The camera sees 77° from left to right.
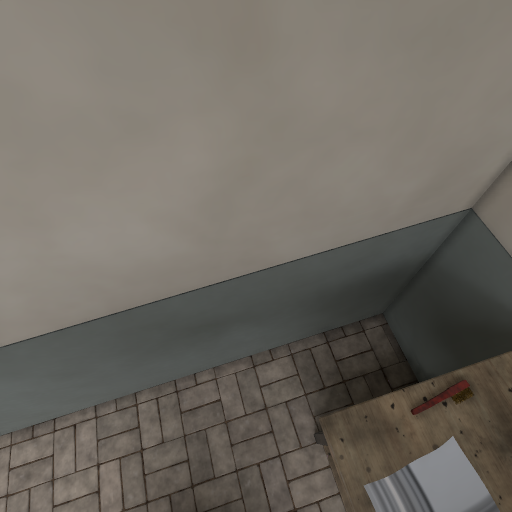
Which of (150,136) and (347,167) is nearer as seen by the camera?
(150,136)

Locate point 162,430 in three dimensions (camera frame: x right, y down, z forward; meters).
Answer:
(-0.462, 0.863, 1.579)

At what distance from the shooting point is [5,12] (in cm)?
30.5

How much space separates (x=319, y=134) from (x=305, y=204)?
18.7 centimetres

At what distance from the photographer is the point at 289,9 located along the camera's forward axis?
1.228ft

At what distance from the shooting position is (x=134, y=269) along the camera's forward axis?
2.394 feet

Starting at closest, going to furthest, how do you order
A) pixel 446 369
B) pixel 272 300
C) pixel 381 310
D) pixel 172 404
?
1. pixel 272 300
2. pixel 446 369
3. pixel 172 404
4. pixel 381 310

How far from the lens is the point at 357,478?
2.316 ft

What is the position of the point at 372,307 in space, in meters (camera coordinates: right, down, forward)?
(0.596, 0.263, 1.633)

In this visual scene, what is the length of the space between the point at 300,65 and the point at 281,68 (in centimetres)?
2.7

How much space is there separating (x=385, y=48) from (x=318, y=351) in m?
1.514

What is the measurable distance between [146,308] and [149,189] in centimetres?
46.3

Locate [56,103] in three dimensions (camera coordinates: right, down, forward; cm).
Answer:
(-24.1, -18.4, 38.6)

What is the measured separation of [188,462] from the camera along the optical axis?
1.510 metres

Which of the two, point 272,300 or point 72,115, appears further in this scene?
point 272,300

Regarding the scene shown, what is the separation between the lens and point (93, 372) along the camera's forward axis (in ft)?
4.011

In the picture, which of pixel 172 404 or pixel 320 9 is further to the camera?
pixel 172 404

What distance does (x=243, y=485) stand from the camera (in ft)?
4.756

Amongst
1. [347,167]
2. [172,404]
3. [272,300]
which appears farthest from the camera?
[172,404]

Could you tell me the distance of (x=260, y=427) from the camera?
1.560 meters

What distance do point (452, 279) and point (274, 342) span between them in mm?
868

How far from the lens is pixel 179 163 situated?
0.515 m

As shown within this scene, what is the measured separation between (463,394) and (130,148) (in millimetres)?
889
